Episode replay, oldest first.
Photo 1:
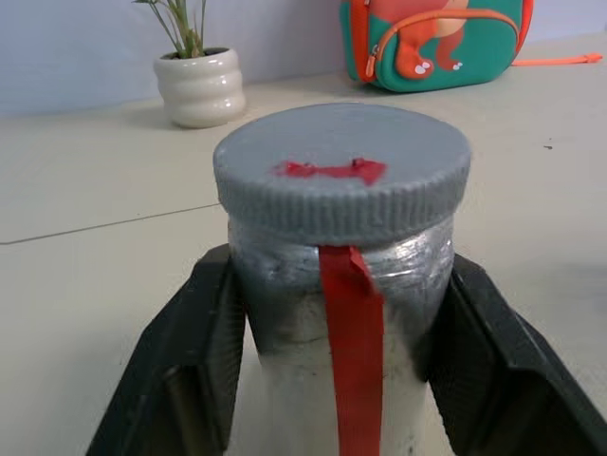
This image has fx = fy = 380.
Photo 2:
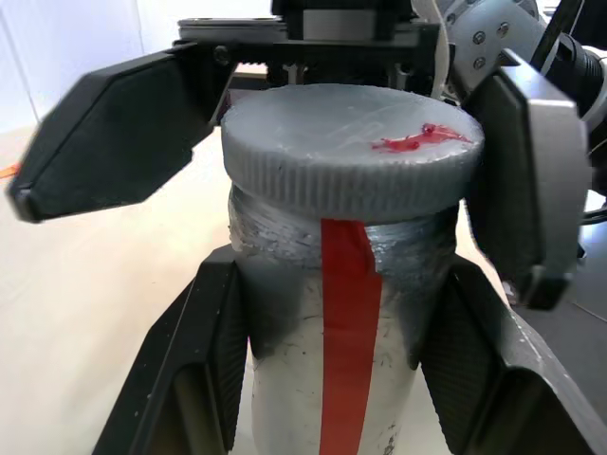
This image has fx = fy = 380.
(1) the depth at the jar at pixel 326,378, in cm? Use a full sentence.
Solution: In this image, the depth of the jar at pixel 326,378 is roughly 7.3 centimetres.
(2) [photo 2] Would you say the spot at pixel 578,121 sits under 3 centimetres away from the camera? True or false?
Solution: False.
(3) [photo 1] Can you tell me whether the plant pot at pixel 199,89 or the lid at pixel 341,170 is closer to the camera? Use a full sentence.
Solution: Of the plant pot at pixel 199,89 and the lid at pixel 341,170, nearest the camera position is the lid.
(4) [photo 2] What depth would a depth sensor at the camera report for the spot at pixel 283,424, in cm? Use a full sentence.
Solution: The spot at pixel 283,424 is at a depth of 8.6 centimetres.
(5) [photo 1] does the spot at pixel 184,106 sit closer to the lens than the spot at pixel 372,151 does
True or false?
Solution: False.
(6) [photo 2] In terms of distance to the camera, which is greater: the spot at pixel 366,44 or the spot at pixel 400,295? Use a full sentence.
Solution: Of the spot at pixel 366,44 and the spot at pixel 400,295, the one sitting further away is the spot at pixel 366,44.
